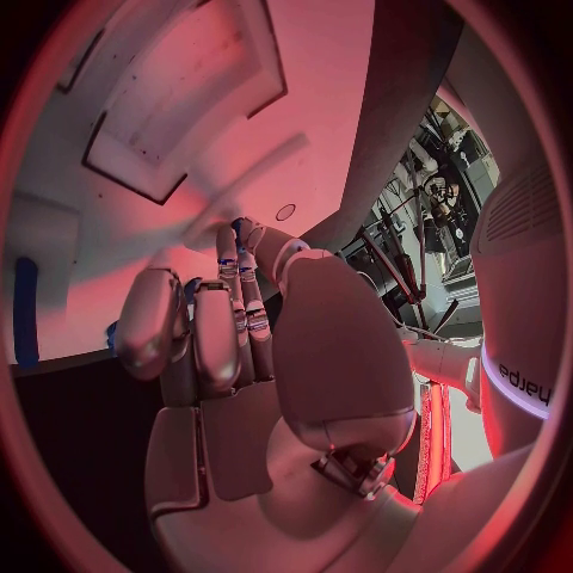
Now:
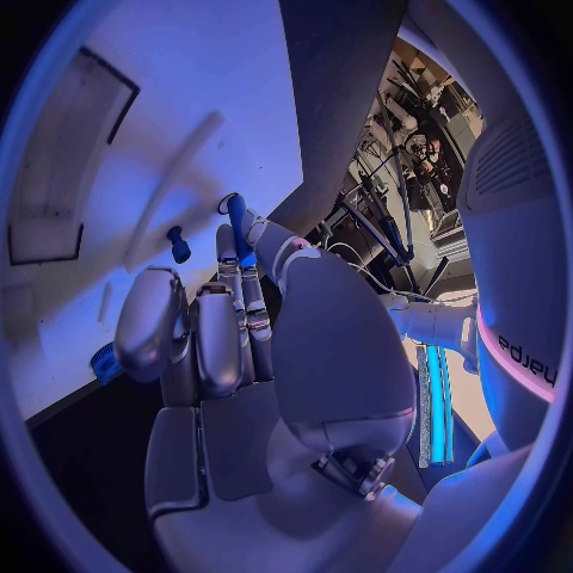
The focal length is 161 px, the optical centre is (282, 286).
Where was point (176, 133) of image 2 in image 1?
[274, 139]
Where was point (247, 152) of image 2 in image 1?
[311, 173]
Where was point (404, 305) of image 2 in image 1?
[413, 340]
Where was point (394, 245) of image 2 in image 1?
[407, 282]
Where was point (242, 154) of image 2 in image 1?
[308, 174]
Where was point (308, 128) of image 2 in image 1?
[355, 164]
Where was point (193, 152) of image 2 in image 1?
[279, 160]
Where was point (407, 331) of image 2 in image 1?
[415, 367]
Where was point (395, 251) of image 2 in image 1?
[408, 288]
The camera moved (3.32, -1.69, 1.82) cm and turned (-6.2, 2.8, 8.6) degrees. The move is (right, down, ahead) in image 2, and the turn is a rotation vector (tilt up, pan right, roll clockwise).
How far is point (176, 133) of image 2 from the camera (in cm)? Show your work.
Match in image 1: (274, 139)
Lens distortion: too large to triangulate
Depth ≈ 5.6 cm
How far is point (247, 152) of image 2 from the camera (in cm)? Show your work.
Match in image 1: (311, 173)
Lens distortion: too large to triangulate
Depth ≈ 10.4 cm
